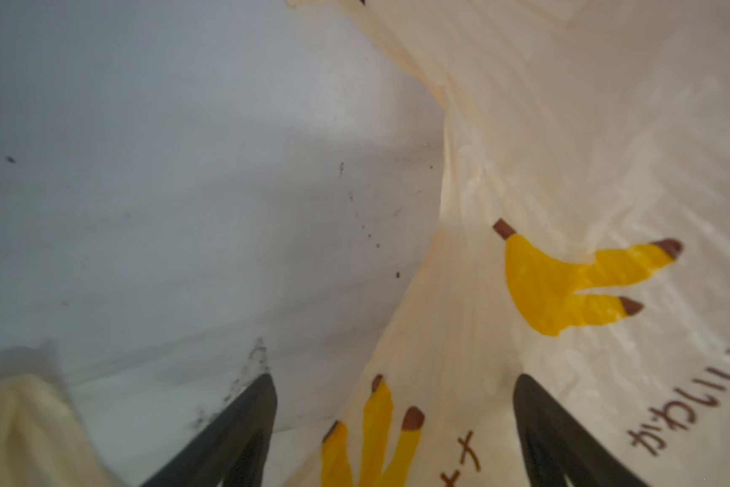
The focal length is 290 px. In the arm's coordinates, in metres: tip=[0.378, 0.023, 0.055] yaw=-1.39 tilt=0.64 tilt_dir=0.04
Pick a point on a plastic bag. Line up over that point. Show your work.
Plastic bag: pixel (62, 463)
Spot straight below the gripper: (386, 361)
Gap right in the picture ≈ -0.129 m
Gap up in the picture ≈ -0.032 m
Picture right, in the arm's axes = (cos(yaw), sin(yaw)) = (cos(-1.39), sin(-1.39)) = (0.180, -0.984)
Picture up, in the arm's axes = (-sin(yaw), cos(yaw)) = (0.984, 0.180)
Move = gap right × picture right + gap up × picture up = -0.129 × (0.180, -0.984) + (-0.032) × (0.984, 0.180) = (-0.055, 0.121) m
Goal = tip + move = (0.378, 0.023) + (-0.055, 0.121) = (0.323, 0.144) m
Distance to move = √((-0.055)² + 0.121²) = 0.133 m
Already lined up (within 0.02 m)? 0.133 ≥ 0.02, so no
